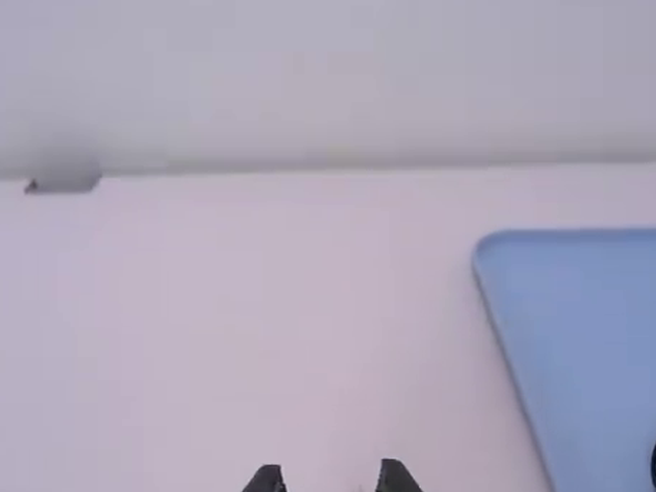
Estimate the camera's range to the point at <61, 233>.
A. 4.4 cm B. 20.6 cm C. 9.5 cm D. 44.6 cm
D
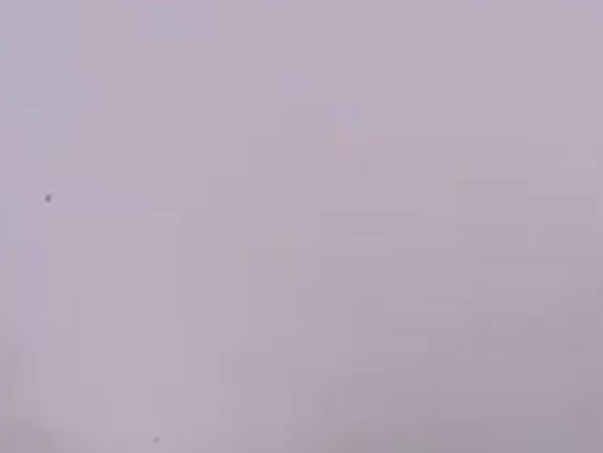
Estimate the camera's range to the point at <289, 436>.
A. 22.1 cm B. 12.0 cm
A
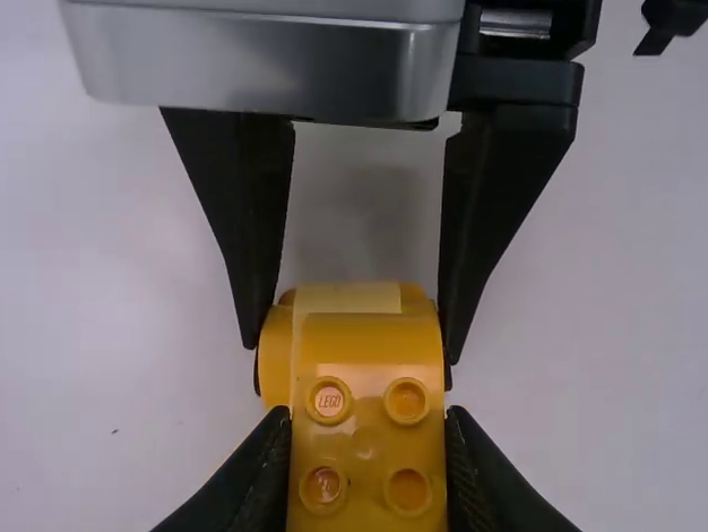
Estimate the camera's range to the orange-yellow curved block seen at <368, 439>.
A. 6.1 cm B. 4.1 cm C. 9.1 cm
C
